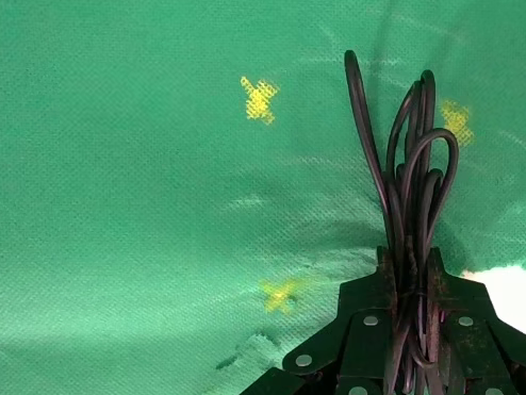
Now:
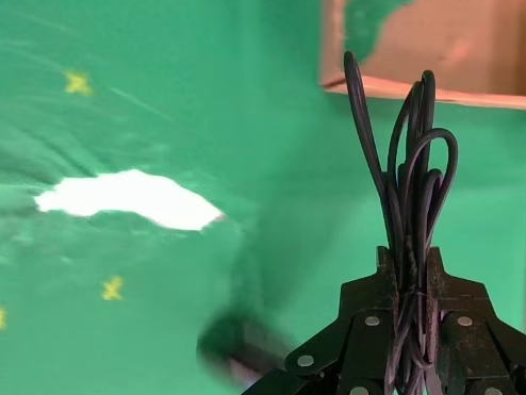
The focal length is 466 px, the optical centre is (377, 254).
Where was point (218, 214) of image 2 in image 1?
out of view
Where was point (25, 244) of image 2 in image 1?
hidden
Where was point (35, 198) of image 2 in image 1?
hidden
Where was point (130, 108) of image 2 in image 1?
[525, 165]
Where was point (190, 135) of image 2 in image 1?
out of view
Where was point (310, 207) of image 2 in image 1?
out of view
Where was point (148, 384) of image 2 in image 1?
out of view
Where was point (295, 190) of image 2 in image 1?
out of view
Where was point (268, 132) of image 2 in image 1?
out of view
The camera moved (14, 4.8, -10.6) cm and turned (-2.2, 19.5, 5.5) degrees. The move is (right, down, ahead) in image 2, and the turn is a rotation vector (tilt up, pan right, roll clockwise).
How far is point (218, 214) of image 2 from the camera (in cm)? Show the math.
Match in image 1: out of view, so can't triangulate
Depth by eye ~ 31.2 cm
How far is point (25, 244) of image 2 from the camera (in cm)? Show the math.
Match in image 1: hidden, so can't triangulate
Depth by eye ~ 27.0 cm
